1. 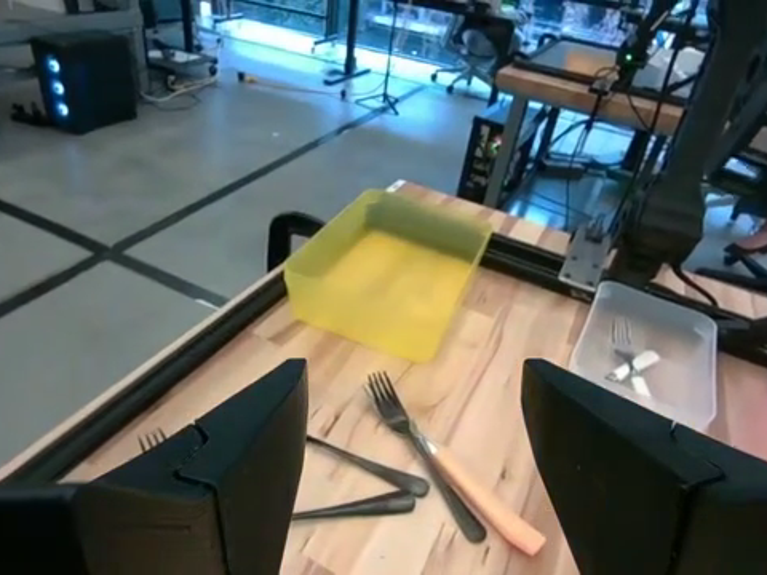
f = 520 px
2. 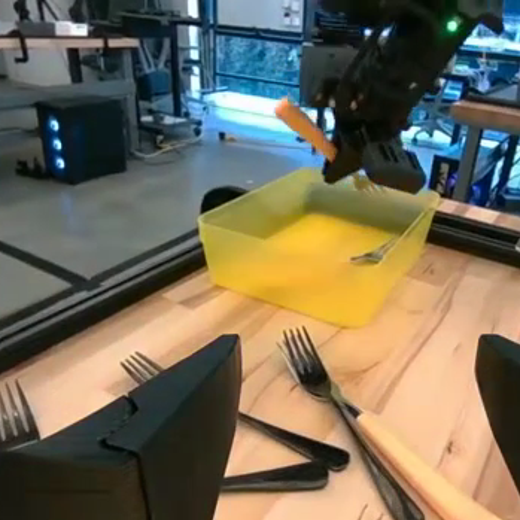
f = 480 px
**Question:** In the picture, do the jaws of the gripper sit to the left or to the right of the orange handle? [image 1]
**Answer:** left

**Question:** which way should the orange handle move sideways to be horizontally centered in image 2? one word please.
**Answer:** left

